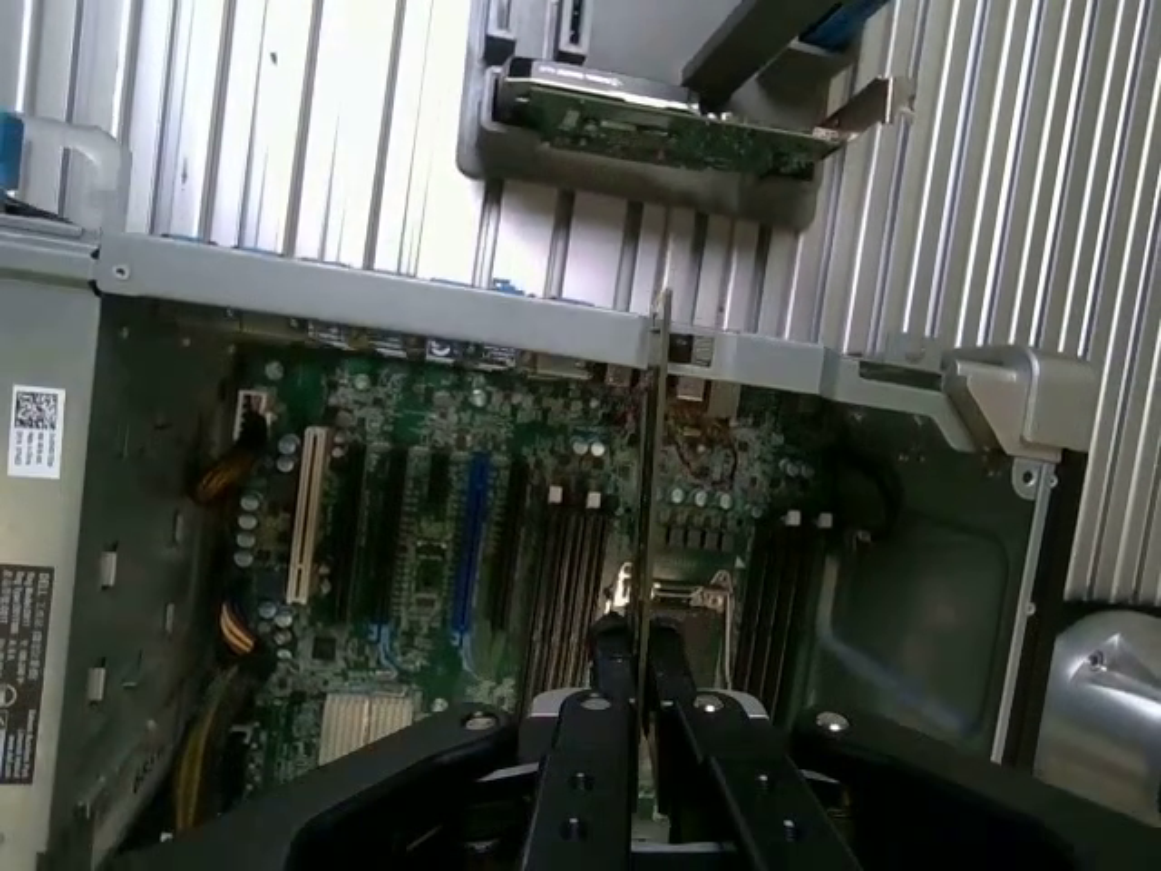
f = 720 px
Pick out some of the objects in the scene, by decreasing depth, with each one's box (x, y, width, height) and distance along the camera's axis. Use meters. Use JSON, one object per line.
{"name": "silver metal part", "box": [1034, 610, 127, 216], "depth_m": 0.454}
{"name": "green motherboard", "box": [227, 343, 598, 448], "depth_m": 0.369}
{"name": "silver metal part", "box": [706, 381, 36, 38], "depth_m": 0.368}
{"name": "silver metal part", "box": [675, 376, 31, 27], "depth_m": 0.365}
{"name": "silver metal part", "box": [820, 76, 96, 62], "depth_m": 0.289}
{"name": "silver metal part", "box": [990, 463, 64, 299], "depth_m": 0.271}
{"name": "silver metal part", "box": [1010, 459, 42, 42], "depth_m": 0.271}
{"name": "silver metal part", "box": [945, 347, 154, 116], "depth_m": 0.267}
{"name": "silver metal part", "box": [94, 234, 900, 218], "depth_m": 0.200}
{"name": "silver metal part", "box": [0, 278, 100, 591], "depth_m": 0.198}
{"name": "silver metal part", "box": [0, 216, 96, 71], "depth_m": 0.195}
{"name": "silver metal part", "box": [815, 711, 36, 24], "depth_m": 0.104}

